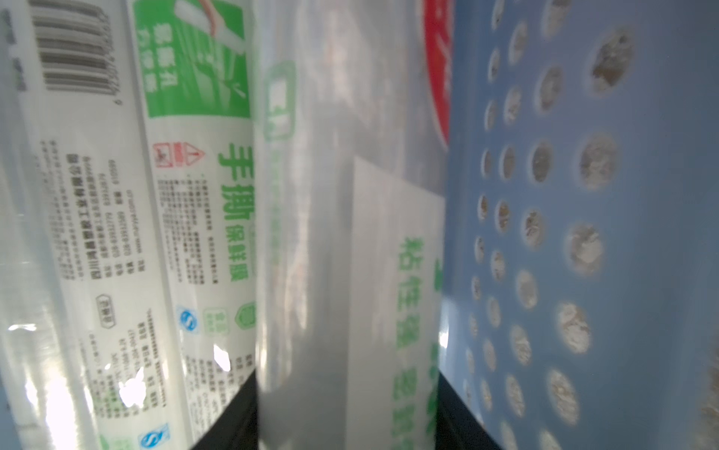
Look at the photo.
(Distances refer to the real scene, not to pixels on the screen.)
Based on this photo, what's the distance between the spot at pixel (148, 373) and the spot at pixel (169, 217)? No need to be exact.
~6 centimeters
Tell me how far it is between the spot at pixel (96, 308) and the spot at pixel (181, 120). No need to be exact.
~7 centimeters
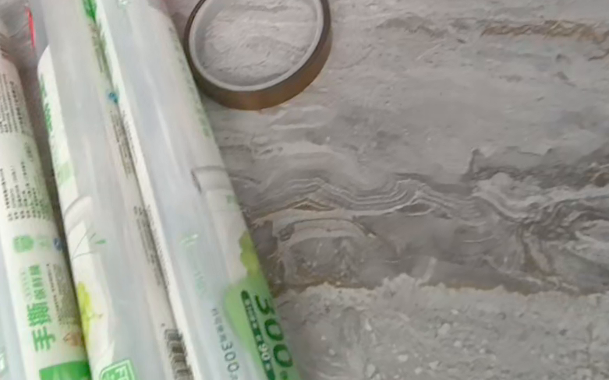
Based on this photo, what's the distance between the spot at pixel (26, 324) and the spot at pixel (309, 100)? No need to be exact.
~20 centimeters
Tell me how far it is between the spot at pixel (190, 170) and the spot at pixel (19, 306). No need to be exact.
~11 centimeters
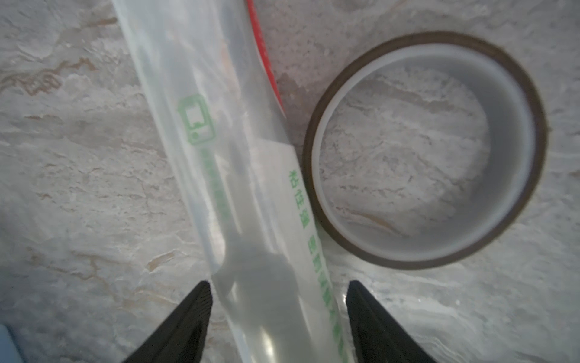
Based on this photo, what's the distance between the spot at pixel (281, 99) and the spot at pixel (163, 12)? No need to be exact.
~6 centimeters
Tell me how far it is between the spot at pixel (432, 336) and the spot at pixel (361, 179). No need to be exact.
~9 centimeters
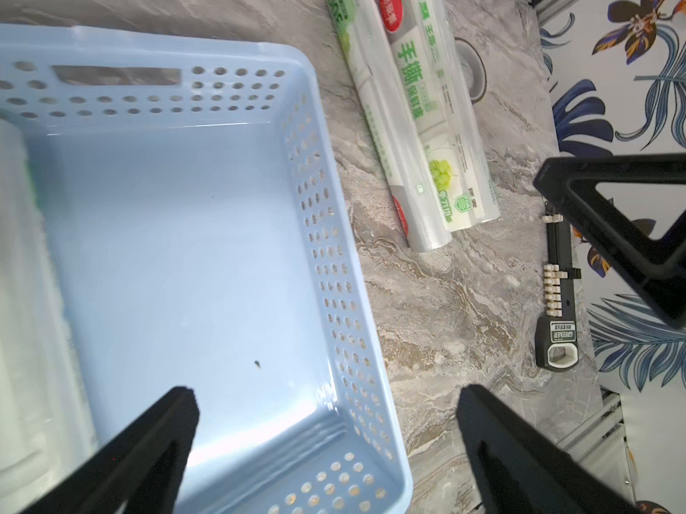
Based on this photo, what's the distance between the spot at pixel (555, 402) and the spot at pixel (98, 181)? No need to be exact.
~65 centimeters
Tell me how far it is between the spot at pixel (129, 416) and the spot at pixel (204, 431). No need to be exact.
~6 centimeters
